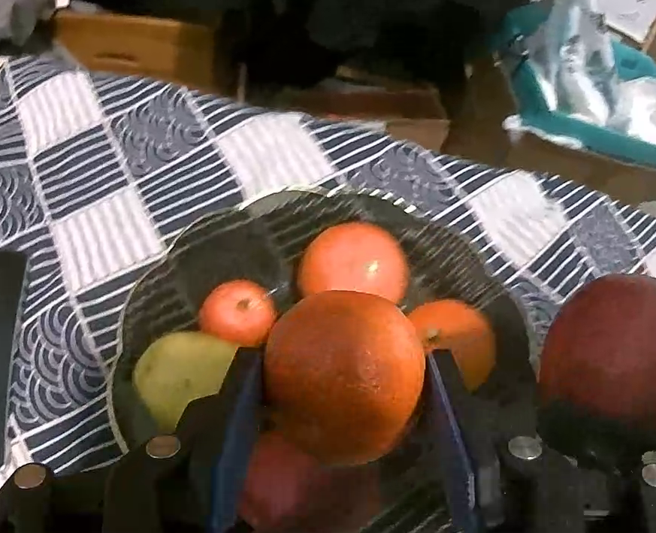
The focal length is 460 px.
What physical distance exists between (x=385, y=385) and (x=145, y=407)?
15.9cm

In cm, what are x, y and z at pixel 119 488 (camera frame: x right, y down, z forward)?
(-3.5, 3.8, 6.5)

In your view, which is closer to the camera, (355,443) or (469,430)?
(469,430)

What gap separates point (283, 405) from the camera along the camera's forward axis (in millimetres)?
109

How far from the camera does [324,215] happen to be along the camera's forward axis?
319 mm

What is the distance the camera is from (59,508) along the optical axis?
64mm

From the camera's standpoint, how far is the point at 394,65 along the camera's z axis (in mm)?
755

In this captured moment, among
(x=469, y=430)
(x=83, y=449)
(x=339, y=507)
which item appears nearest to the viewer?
(x=469, y=430)

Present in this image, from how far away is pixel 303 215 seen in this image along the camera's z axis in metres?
0.324

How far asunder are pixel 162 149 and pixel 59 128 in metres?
0.102

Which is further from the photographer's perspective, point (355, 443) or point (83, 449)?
point (83, 449)

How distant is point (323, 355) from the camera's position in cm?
10.6

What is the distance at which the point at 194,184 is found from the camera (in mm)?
331

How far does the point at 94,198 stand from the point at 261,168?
0.437 feet

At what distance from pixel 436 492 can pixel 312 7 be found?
1.759 ft

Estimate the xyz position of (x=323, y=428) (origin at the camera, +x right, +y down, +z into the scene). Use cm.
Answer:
(-0.1, 3.9, 10.6)

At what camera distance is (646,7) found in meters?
0.606

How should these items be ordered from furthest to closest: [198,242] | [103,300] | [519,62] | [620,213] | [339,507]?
[519,62] → [620,213] → [198,242] → [103,300] → [339,507]

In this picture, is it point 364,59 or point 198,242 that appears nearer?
point 198,242

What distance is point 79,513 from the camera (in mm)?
64

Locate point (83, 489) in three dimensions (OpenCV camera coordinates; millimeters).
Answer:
(-45, 42, 70)
